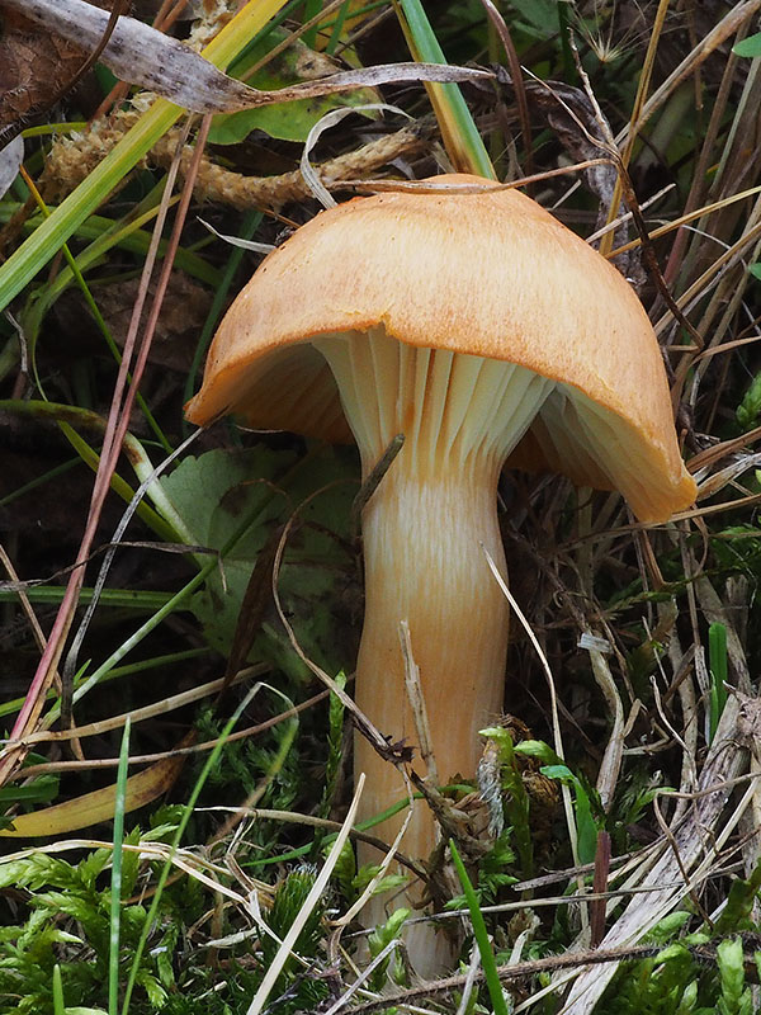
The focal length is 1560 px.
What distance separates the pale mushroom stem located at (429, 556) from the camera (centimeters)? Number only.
16.5

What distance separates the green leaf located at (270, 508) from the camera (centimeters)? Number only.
19.0

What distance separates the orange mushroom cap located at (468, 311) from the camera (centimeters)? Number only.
14.3

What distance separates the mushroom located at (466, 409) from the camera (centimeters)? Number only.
16.2

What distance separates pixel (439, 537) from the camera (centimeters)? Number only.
16.6

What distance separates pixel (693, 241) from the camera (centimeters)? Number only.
19.3

